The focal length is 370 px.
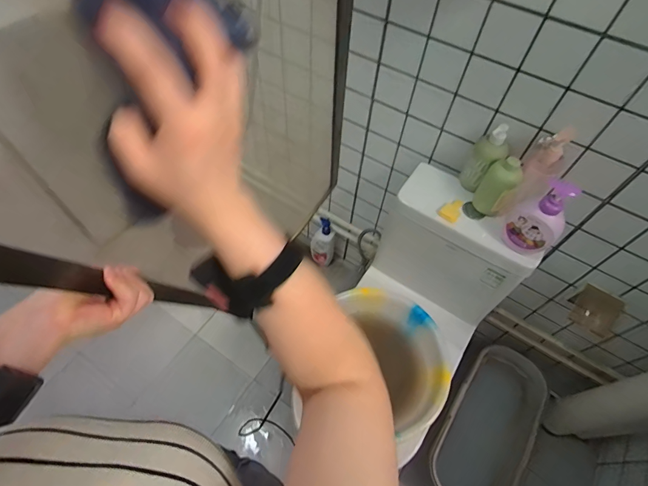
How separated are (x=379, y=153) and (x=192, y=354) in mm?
999

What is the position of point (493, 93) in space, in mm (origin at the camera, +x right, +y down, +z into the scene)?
(354, -311, 769)

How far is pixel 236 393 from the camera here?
4.337 ft

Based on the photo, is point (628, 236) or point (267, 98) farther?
point (267, 98)

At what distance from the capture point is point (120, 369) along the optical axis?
53.50 inches

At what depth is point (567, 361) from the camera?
121.4 centimetres

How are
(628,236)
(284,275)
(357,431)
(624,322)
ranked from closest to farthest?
(357,431), (284,275), (628,236), (624,322)

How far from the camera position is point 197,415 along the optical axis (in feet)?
4.309

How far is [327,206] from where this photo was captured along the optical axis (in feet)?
4.639

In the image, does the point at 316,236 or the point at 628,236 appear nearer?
the point at 628,236

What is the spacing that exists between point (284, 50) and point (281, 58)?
0.104 feet

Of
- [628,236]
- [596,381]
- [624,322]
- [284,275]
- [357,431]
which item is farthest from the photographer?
[596,381]

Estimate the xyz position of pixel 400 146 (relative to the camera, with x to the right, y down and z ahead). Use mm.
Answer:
(213, -267, 1024)

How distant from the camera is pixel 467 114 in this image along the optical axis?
836 mm

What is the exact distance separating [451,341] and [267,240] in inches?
35.52

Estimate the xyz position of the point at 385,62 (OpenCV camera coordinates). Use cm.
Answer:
(14.5, -42.3, 86.8)

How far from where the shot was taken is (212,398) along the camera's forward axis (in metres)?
1.333

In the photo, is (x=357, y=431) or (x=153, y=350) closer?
(x=357, y=431)

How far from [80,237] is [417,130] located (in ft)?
4.007

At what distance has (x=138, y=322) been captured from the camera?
1.398 metres

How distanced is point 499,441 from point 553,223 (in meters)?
0.875

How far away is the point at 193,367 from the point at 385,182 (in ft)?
3.177

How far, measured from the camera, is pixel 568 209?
0.869 metres
